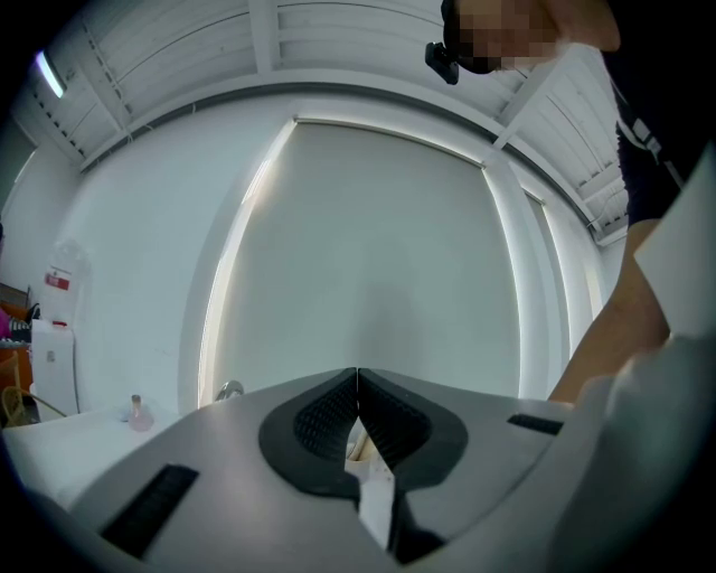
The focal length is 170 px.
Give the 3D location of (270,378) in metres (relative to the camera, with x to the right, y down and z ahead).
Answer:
(-0.335, 0.353, 0.550)

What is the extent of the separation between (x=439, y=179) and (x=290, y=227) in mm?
1018

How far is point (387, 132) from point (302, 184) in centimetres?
86.6

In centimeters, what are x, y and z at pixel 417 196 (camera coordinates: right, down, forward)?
(34.8, -52.7, 89.9)

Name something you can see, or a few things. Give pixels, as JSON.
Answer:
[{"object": "tall mirror", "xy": [369, 256]}, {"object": "tap", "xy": [227, 390]}, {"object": "small pinkish bottle", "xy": [138, 412]}]

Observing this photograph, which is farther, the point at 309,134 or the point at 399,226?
the point at 309,134

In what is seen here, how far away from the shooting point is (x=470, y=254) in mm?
857

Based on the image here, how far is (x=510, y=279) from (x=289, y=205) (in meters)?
1.38

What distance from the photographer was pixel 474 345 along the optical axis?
720mm

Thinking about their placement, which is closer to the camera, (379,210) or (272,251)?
(272,251)

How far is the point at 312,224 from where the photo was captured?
74.1 cm

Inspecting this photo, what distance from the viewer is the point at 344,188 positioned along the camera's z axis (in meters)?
0.83

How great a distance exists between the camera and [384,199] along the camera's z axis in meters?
0.85

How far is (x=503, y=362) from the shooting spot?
728 millimetres

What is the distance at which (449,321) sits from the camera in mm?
728

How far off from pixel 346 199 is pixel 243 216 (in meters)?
0.51

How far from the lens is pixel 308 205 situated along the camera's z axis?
76.6 centimetres

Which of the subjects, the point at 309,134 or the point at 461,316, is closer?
the point at 461,316
